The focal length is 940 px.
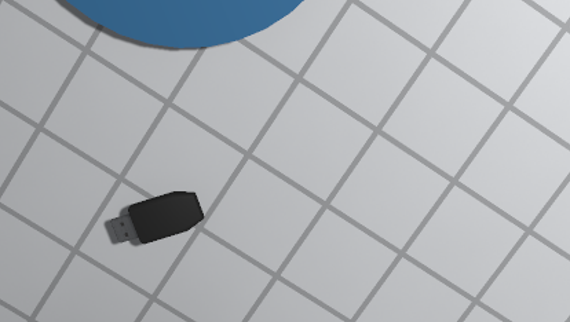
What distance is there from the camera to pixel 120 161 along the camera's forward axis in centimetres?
30.3

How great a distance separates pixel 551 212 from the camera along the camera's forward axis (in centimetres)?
29.3

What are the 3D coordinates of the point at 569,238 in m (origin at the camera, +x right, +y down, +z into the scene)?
(0.091, 0.025, 0.294)

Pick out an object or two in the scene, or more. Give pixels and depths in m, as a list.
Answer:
- plug (159, 218): 0.301 m

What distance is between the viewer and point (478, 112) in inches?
11.31

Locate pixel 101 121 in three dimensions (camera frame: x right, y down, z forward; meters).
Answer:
(-0.057, -0.012, 0.300)

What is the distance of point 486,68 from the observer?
11.16 inches

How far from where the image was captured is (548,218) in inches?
11.54

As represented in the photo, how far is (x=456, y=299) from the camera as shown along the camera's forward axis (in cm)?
30.3

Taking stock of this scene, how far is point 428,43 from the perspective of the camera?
284 mm

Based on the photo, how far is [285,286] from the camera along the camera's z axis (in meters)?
0.31

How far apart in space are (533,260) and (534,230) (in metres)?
0.01
